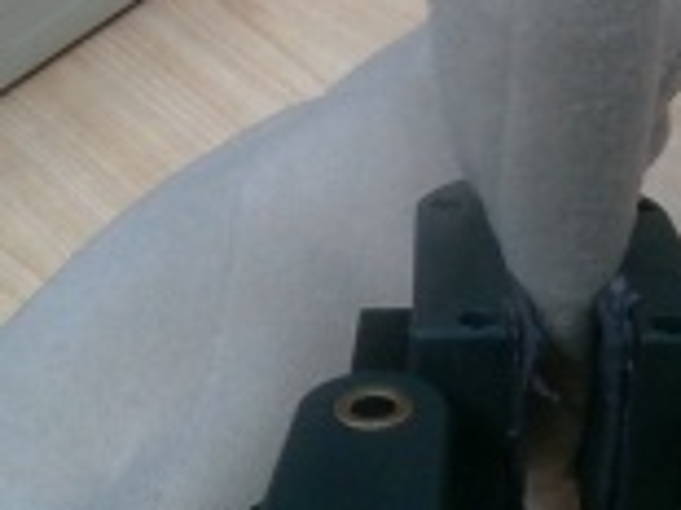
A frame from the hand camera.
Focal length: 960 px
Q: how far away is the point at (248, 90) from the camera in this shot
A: 11 inches
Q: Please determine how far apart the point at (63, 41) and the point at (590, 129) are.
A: 10 inches
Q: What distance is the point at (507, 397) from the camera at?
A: 3 inches
